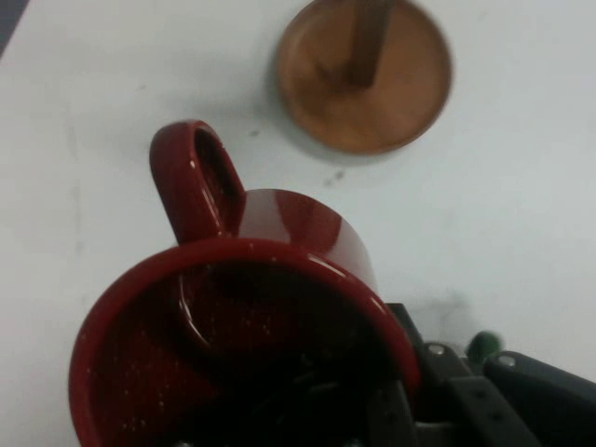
Query: If you stretched a string from the point at (507, 333) straight to the point at (230, 33), how long would it be?
Options: 346 millimeters | 590 millimeters
Result: 346 millimeters
Query: Depth estimate for the point at (579, 28), please.
Options: 166 millimeters | 286 millimeters | 493 millimeters
Result: 493 millimeters
Query: So how far away from us is the point at (548, 60) in this picture?
Options: 488 millimeters | 241 millimeters
Result: 488 millimeters
